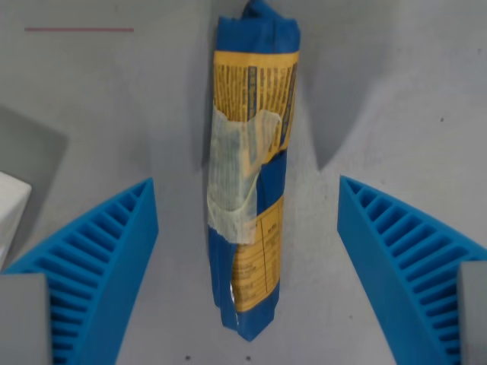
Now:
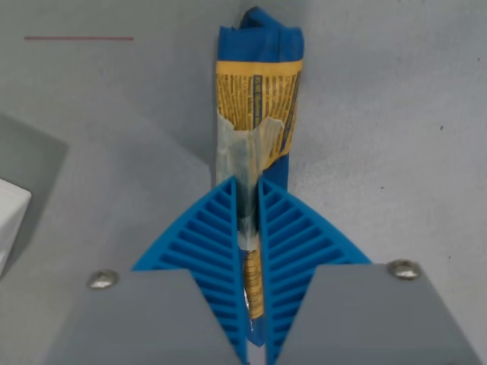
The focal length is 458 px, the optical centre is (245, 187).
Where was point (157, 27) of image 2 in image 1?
[157, 19]
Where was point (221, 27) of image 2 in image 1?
[220, 17]
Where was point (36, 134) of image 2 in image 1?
[37, 127]
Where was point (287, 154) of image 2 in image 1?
[286, 148]
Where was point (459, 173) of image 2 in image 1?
[460, 165]
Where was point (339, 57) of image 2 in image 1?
[340, 48]
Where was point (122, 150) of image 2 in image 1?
[123, 143]
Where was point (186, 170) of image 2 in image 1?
[187, 163]
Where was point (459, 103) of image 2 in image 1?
[460, 95]
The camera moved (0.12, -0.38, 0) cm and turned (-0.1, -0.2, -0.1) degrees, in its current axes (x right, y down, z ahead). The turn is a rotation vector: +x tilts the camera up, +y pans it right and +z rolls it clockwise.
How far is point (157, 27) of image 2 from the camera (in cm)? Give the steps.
Match in image 1: (157, 19)
Lens distortion: small
Without the rotation = (157, 19) rotated by (0.1, 0.2, 0.1) degrees = (159, 18)
Parallax in y = 18 - 27 = -9 px, too small to triangulate
Depth by eye ≈ 19.2 cm
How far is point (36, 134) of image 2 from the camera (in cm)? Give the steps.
Match in image 1: (37, 127)
Lens distortion: small
Without the rotation = (37, 127) rotated by (0.1, 0.2, 0.1) degrees = (39, 126)
Parallax in y = 126 - 134 = -8 px, too small to triangulate
Depth by eye ≈ 21.2 cm
